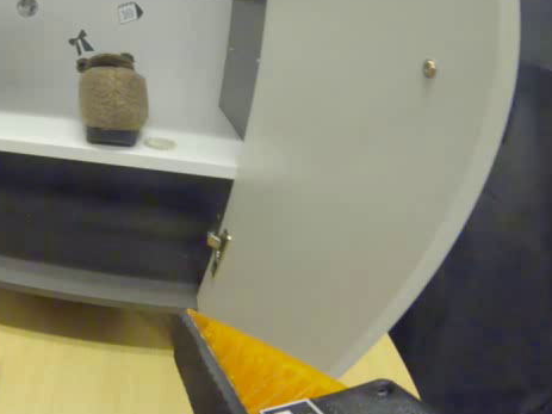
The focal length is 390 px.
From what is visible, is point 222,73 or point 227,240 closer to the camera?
point 227,240

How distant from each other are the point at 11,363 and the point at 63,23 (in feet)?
1.879

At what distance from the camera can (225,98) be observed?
566 mm

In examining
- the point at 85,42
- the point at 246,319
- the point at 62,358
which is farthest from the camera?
the point at 85,42

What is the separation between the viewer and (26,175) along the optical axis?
1.740 ft

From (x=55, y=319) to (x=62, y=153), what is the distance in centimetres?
28.4

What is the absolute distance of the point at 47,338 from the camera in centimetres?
41.1

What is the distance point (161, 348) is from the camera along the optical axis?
0.477 metres

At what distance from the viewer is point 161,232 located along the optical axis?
53.5 cm

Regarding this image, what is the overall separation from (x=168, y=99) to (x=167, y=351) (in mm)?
434

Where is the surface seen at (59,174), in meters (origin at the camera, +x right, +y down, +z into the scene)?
(-0.348, -0.058, 0.548)

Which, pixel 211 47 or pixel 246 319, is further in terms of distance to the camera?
pixel 211 47

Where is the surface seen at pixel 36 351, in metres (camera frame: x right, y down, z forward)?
(-0.275, 0.219, 0.386)

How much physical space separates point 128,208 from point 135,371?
283 millimetres

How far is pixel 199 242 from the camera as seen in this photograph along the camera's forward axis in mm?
541

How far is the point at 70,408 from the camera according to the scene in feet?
1.119

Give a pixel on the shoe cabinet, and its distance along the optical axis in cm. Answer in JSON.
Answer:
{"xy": [47, 129], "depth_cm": 34.7}

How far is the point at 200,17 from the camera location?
53.1 centimetres
